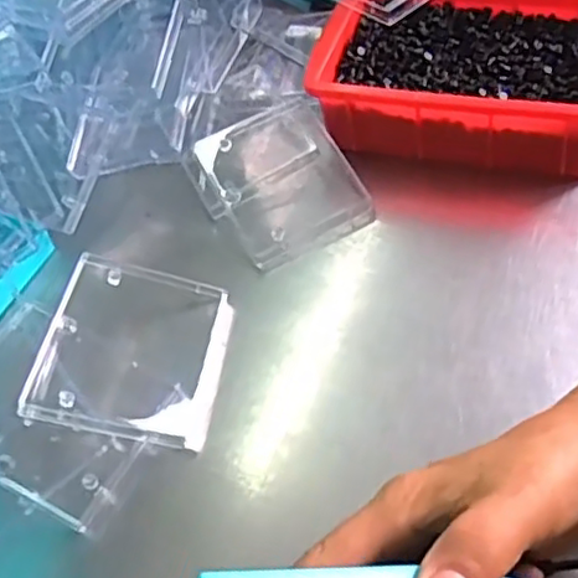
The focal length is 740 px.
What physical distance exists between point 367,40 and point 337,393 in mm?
255

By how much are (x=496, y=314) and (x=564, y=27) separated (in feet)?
0.740

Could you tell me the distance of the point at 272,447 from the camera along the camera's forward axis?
399 mm

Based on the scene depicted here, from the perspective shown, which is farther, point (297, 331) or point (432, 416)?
point (297, 331)

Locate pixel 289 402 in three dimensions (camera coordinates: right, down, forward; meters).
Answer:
(0.002, 0.060, 0.405)

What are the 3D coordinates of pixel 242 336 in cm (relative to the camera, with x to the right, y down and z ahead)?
(-2.5, 2.7, 43.8)

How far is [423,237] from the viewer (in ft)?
1.542

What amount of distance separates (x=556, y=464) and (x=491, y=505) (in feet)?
0.121

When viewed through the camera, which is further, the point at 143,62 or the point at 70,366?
the point at 143,62

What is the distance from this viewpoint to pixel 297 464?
395mm

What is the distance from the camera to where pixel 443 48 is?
0.503 m

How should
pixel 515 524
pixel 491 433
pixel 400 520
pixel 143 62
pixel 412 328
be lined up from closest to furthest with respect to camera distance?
pixel 515 524
pixel 400 520
pixel 491 433
pixel 412 328
pixel 143 62

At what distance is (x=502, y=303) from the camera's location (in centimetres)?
41.5

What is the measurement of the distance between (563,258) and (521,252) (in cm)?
2.6

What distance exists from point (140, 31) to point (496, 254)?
316 mm

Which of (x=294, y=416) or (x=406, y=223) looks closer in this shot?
(x=294, y=416)

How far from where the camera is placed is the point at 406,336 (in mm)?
414

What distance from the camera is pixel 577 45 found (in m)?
0.479

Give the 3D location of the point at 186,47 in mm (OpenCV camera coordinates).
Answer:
(-68, -163, 505)

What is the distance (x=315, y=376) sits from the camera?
1.342 ft

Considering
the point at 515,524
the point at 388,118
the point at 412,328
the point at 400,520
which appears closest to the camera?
the point at 515,524

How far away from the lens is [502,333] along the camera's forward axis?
40.2 cm

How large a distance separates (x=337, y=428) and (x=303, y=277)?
104mm
